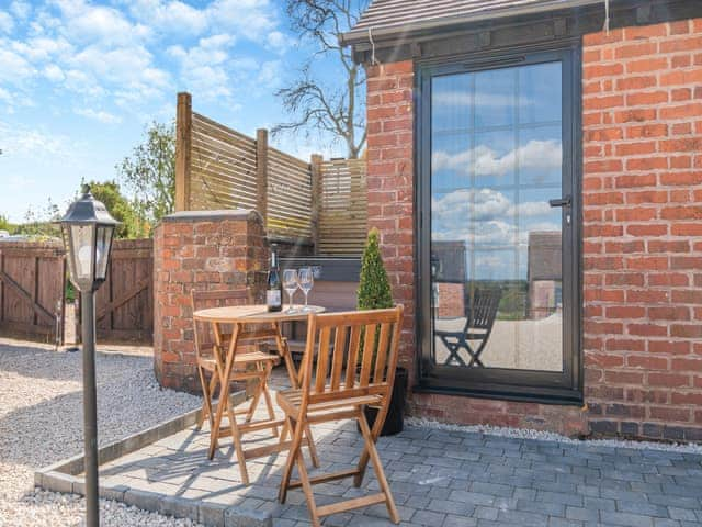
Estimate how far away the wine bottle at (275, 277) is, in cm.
355.1
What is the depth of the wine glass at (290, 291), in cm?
373.0
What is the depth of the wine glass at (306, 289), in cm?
382.8
